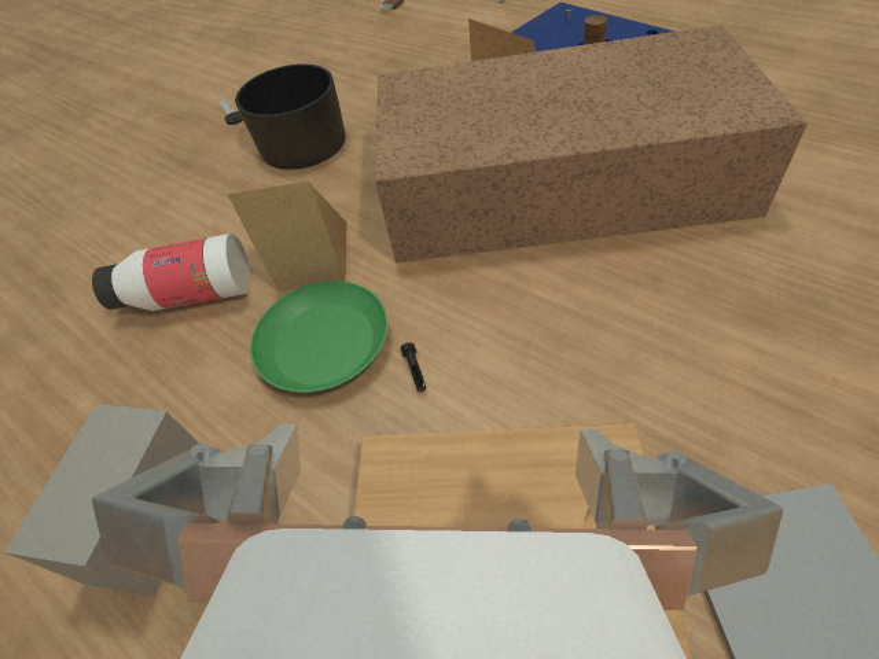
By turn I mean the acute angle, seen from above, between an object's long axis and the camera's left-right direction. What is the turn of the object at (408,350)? 73°.
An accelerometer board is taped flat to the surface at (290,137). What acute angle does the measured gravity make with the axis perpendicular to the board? 87°.
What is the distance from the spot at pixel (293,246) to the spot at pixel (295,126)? 6 in.
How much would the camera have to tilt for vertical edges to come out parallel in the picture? 51°.
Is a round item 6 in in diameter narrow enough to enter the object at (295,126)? No.
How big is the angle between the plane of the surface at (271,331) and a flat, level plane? 42°.
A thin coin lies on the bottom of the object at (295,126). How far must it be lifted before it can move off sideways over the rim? 2 in.
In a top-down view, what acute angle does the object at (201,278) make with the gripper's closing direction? 9°.
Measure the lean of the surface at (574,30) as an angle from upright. 90°.
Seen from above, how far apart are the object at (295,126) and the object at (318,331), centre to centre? 9 in.
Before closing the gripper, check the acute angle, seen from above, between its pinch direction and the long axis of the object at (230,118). 51°.
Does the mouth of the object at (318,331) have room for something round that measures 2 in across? Yes.
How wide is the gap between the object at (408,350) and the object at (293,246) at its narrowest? 3 in.
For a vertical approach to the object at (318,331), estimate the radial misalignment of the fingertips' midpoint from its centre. 6 in.
